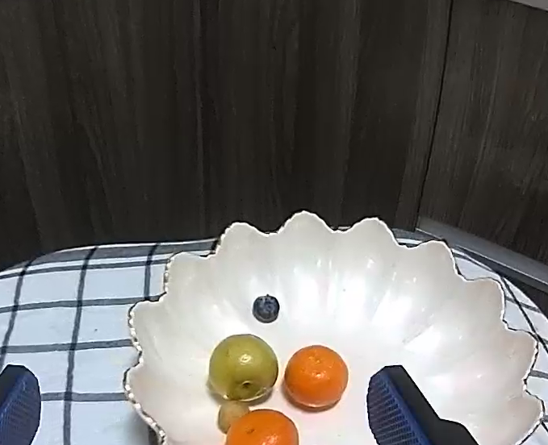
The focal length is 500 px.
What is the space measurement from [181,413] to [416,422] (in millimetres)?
253

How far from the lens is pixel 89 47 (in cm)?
57.6

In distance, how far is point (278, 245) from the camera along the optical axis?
1.399ft

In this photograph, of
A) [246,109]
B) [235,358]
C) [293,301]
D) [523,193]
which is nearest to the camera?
[235,358]

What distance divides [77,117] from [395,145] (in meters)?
0.421

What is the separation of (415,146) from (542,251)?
0.220 metres

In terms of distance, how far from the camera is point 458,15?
52.0cm

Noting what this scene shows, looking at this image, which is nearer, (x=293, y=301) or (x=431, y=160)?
(x=293, y=301)

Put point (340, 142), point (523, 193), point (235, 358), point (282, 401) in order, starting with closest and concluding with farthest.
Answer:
point (235, 358), point (282, 401), point (523, 193), point (340, 142)

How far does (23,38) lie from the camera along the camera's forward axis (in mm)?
489

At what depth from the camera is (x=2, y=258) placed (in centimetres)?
56.4

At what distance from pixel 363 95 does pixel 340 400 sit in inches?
16.61

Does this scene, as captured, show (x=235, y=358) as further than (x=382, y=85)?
No

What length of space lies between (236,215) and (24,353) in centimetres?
54.6

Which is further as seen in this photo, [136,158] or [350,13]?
[136,158]

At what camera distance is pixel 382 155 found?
0.665m

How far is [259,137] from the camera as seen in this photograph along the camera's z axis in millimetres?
768

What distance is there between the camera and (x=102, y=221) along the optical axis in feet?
2.311

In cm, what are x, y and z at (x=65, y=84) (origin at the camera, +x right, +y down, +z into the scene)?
(-25.6, -17.7, 56.6)

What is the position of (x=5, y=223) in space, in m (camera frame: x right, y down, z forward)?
(-0.332, 0.000, 0.553)

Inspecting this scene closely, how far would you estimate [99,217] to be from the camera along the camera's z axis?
2.279 ft

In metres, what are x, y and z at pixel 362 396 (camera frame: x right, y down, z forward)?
(0.069, 0.128, 0.351)

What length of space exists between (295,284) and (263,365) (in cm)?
11.3
